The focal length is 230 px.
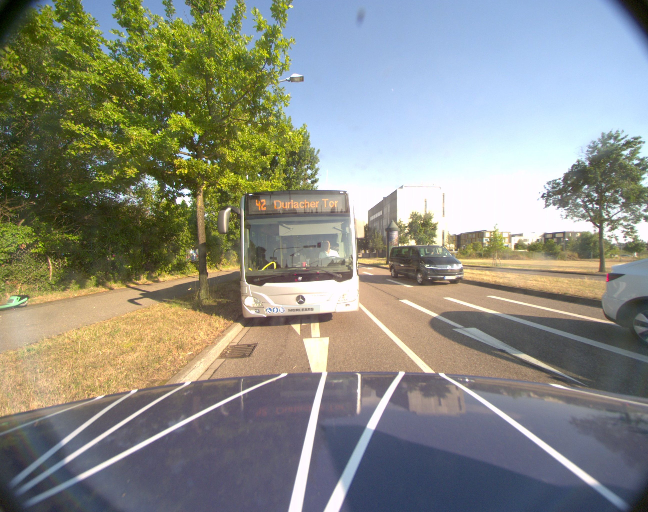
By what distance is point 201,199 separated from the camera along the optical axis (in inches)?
257

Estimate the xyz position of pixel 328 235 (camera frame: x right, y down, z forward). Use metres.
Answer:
(0.08, -0.49, 4.88)

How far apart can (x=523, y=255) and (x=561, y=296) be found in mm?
67398

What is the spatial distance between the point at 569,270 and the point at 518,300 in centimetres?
2116

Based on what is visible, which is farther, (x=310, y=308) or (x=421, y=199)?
(x=421, y=199)

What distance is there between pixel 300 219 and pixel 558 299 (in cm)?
813

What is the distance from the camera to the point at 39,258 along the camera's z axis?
6.79 m

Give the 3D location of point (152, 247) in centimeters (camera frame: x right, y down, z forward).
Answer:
(-883, -55, 1161)

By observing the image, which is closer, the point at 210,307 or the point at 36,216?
the point at 210,307

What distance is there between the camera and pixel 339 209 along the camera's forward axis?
4.84m

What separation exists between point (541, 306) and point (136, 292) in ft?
46.0

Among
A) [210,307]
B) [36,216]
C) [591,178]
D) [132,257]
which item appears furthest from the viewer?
[591,178]

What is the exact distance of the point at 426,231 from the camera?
46.8m

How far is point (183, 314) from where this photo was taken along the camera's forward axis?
19.4 feet

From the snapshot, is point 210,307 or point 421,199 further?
point 421,199

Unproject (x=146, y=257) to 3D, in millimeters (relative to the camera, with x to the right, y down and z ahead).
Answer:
(-9192, -33, 11675)

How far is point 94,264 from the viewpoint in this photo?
866 centimetres

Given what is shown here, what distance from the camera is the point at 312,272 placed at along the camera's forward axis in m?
4.82

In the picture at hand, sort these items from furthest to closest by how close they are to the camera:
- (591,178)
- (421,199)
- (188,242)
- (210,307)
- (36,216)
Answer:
(421,199) > (591,178) > (188,242) > (36,216) > (210,307)

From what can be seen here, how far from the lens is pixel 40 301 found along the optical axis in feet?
22.1

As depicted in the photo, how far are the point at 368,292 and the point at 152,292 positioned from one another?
29.2ft

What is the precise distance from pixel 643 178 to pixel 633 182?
2690 mm

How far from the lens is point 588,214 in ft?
62.8
